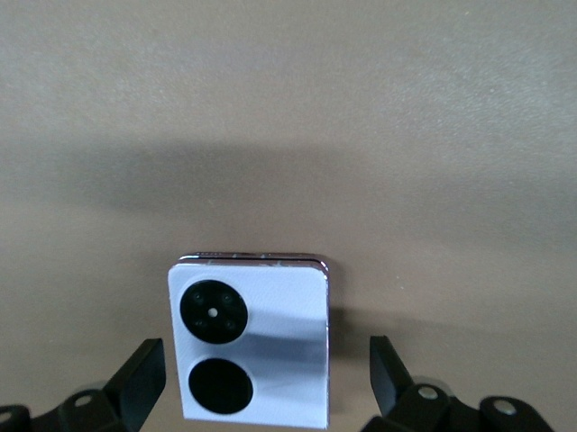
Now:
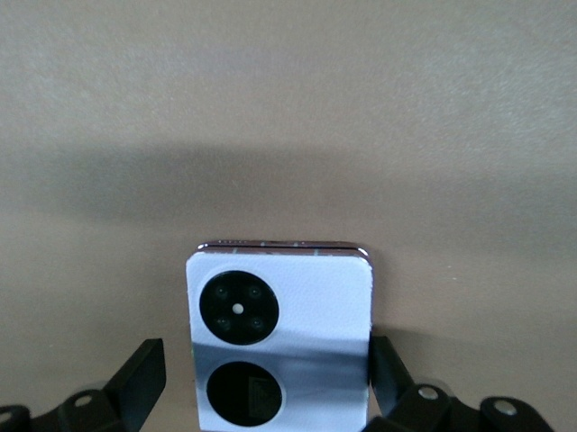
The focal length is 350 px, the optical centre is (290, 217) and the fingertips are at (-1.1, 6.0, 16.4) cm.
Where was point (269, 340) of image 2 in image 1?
[241, 340]
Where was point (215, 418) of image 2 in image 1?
[197, 407]
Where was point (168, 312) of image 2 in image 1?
[161, 307]
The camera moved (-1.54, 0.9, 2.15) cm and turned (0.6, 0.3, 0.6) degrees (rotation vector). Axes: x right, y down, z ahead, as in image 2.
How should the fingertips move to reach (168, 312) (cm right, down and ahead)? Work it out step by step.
Match in image 1: (161, 307)
Lens distortion: small
Without the rotation = (161, 307) rotated by (-0.6, -0.3, -0.6) degrees = (160, 312)
Disparity in x = 160 - 168 = -8 px, too small to triangulate
Depth ≈ 15.8 cm
Right of the camera = (x - centre x) * depth / focal length = (168 - 290) * 15.8 / 350 = -5.5 cm
Down from the camera = (y - centre y) * depth / focal length = (312 - 217) * 15.8 / 350 = 4.3 cm
From the fingertips = (right, down, depth) - fingertips = (-5.5, 4.3, 15.8) - (-1.1, 6.0, 16.4) = (-4.4, -1.7, -0.6) cm
Between the fingers? maybe
